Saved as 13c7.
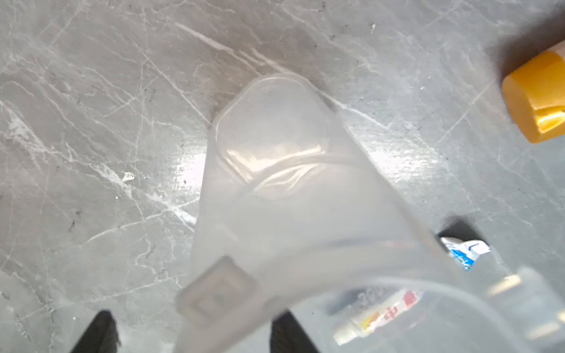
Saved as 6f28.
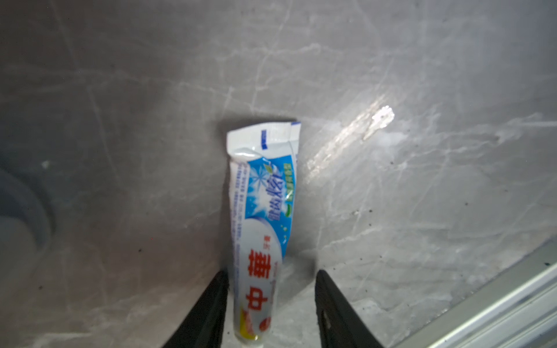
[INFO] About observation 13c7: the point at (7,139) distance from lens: 0.181 metres
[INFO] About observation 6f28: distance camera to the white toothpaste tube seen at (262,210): 0.075 metres
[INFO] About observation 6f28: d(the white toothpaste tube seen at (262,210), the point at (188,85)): 0.050 metres
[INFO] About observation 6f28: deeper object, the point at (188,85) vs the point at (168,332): the point at (168,332)
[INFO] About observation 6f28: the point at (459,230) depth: 0.100 metres
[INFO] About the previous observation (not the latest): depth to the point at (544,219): 0.253 metres
